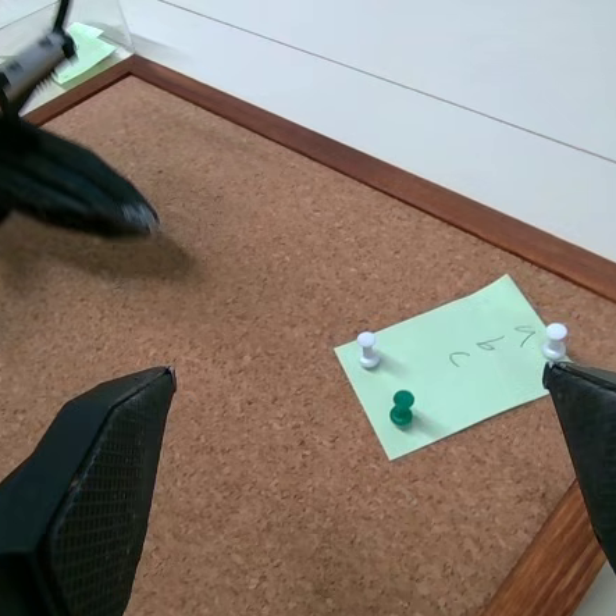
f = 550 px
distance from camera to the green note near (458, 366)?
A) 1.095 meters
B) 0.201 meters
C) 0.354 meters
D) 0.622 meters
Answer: B
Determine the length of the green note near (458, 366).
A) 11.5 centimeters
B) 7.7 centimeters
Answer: B
